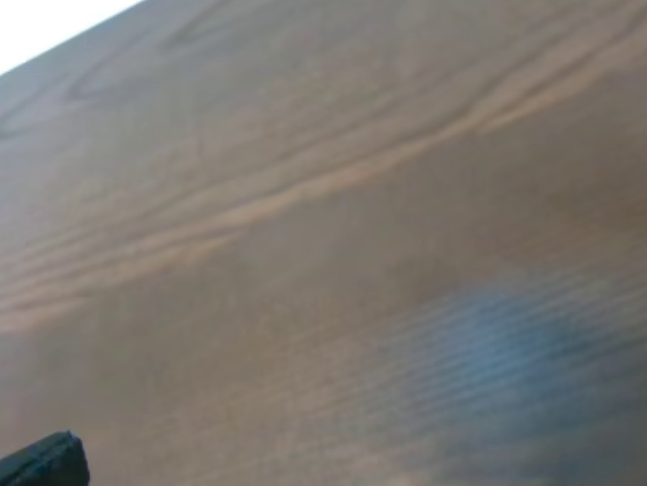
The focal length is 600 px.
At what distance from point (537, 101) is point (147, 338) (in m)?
0.242

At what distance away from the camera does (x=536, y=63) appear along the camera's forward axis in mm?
322

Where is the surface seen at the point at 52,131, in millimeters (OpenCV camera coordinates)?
(-220, -91, 508)

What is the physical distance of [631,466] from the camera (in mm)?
193

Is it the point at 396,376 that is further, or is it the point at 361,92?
the point at 361,92

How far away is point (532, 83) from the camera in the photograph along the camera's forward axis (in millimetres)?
315

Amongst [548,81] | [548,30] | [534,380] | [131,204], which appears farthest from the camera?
[131,204]

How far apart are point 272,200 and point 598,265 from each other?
0.599 ft

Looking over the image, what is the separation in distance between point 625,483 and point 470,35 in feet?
0.875

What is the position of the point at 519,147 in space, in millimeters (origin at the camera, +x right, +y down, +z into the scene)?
(99, -48, 294)

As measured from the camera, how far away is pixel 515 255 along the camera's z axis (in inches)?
10.22

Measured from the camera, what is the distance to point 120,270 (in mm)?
369

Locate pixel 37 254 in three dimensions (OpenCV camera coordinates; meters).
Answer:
(-0.191, 0.008, 0.416)

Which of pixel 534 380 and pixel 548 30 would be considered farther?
pixel 548 30

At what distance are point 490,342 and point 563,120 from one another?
0.410 ft

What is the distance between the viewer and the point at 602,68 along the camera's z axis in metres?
0.301

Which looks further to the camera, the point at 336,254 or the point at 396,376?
the point at 336,254

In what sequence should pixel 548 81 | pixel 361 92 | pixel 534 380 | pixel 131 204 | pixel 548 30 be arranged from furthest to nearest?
pixel 131 204
pixel 361 92
pixel 548 30
pixel 548 81
pixel 534 380

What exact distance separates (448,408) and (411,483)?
3.3cm

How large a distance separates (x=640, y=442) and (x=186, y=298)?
9.19 inches

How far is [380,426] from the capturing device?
24.1cm

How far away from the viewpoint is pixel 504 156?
0.295m

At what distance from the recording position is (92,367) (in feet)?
1.087
